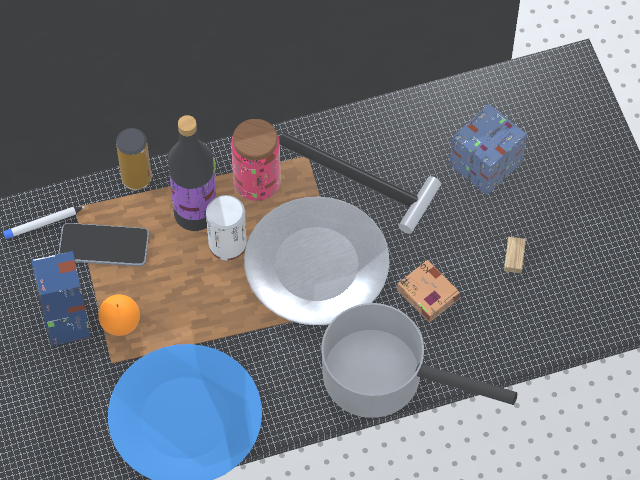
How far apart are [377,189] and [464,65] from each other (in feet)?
2.728

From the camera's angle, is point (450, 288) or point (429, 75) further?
point (429, 75)

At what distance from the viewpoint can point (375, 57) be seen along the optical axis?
4498mm

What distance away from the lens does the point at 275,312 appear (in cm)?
376.3

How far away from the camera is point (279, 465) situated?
461.0 cm

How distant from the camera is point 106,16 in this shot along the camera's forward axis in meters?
4.077

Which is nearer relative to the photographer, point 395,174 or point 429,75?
point 395,174

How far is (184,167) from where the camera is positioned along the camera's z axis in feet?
12.077

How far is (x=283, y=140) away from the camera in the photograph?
3.921 metres

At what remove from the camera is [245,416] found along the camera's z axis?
3.680 meters

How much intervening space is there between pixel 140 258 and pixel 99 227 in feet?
0.314

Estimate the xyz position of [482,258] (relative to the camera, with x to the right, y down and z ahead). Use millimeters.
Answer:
(283, 32, 3837)

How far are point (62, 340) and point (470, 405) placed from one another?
1213 mm

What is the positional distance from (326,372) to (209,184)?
0.383m

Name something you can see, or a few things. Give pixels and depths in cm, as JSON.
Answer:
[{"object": "pot", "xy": [384, 363], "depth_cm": 373.7}, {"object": "box", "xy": [487, 149], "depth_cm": 382.6}]

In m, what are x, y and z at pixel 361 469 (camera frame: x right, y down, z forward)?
(0.087, 0.479, 4.606)

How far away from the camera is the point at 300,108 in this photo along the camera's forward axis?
4.580 metres
